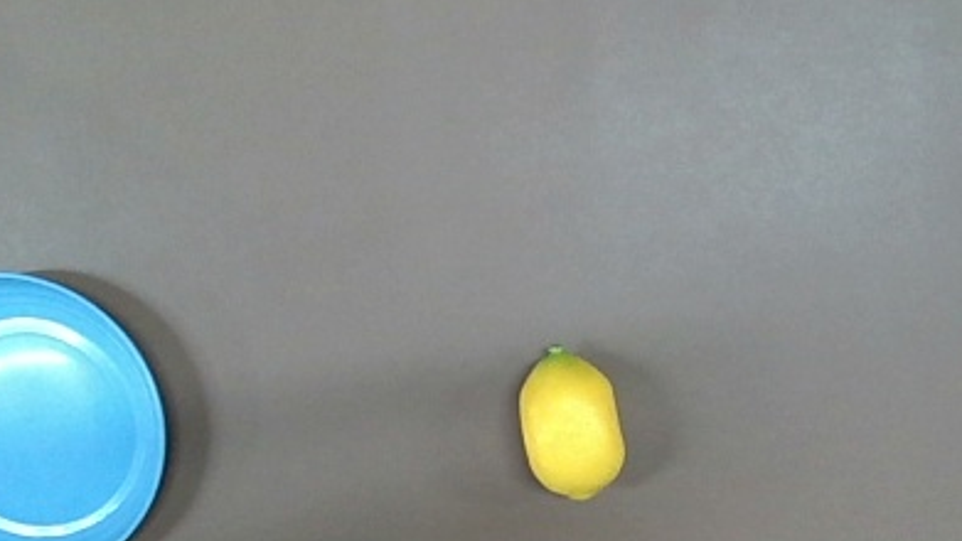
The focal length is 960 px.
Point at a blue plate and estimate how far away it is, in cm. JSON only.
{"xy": [11, 402], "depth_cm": 61.2}
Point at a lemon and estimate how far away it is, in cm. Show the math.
Location: (574, 438)
Endpoints: (555, 346), (585, 498)
Apparent span = √((585 − 555)² + (498 − 346)²) = 155 px
Physical span ≈ 9.3 cm
Distance = focal length × physical span ÷ apparent span = 960 × 9.3 ÷ 155 = 57.6 cm
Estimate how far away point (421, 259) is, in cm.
59.7
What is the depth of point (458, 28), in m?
0.58
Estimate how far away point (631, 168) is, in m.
0.58
